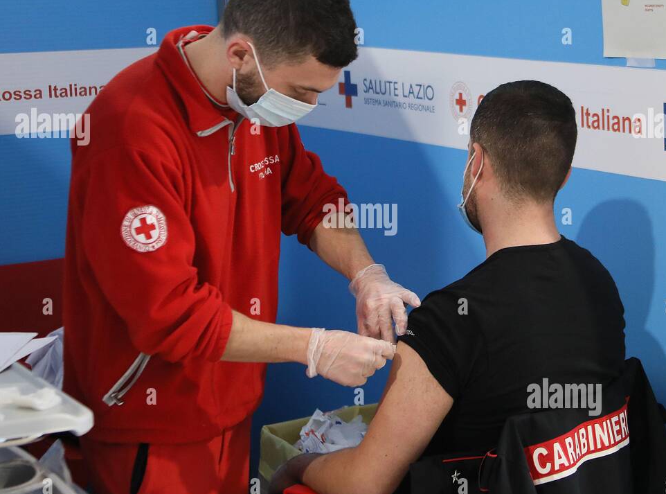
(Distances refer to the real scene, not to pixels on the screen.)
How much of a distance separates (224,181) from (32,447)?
114cm

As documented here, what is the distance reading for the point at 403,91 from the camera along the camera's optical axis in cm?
260

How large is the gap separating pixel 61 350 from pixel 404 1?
4.21ft

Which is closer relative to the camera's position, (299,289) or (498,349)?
(498,349)

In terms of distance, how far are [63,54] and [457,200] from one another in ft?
4.57

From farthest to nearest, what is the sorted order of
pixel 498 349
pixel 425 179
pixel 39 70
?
pixel 39 70
pixel 425 179
pixel 498 349

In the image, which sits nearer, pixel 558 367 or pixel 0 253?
pixel 558 367

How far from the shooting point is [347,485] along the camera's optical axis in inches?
70.5

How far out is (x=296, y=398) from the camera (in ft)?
10.6

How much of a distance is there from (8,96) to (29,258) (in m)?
0.50

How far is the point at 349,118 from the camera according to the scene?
288 centimetres

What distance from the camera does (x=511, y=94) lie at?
5.80ft

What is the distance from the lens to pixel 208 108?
183 centimetres

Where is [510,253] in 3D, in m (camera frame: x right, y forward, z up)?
(0.31, 1.71, -0.01)

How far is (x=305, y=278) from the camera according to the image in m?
3.15

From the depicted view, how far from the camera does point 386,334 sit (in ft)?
6.51

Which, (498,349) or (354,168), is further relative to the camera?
(354,168)

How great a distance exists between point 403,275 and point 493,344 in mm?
1066

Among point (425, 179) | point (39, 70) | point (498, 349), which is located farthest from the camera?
point (39, 70)

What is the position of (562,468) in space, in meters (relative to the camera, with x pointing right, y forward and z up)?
(0.38, 1.59, -0.37)

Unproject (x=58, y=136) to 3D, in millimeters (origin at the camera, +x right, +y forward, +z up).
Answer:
(-863, 3081, 346)

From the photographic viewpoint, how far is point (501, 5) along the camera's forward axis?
223 centimetres

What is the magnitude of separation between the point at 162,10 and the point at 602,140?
69.0 inches
